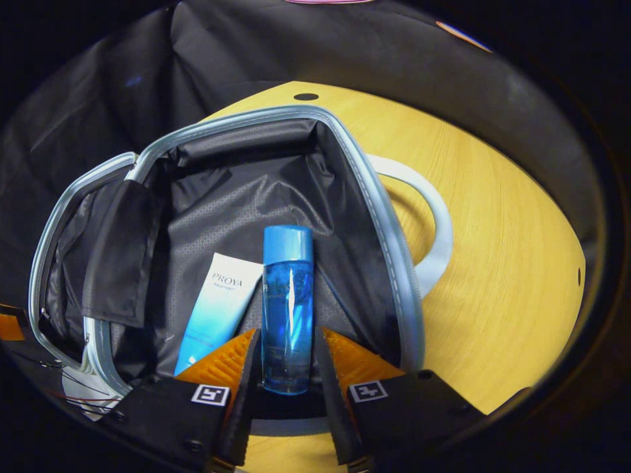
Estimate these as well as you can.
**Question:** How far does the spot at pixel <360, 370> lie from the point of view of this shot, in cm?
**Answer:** Looks like 8.1 centimetres.

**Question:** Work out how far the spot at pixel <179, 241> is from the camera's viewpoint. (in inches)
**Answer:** It's 7.0 inches away.

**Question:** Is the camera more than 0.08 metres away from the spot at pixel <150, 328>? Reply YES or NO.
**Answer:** YES.

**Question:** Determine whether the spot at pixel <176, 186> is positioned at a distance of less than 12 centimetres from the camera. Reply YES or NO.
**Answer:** NO.

